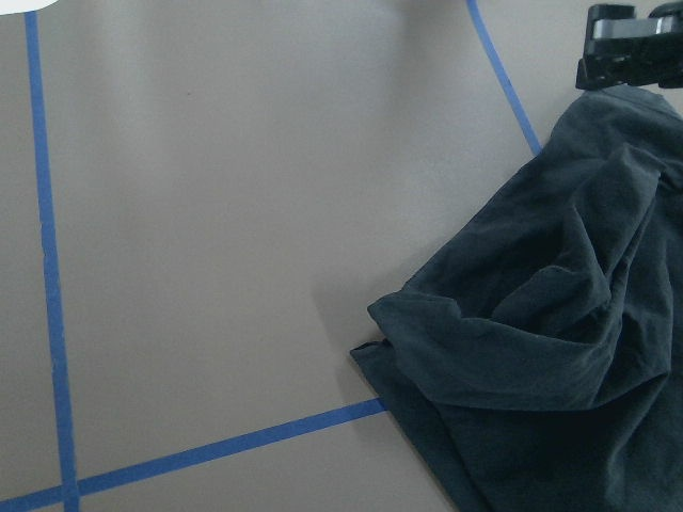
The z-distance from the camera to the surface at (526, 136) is 44 cm.
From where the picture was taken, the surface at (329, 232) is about 39 cm away.
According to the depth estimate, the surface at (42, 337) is 34 cm from the camera.
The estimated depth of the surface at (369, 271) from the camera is 38 cm.
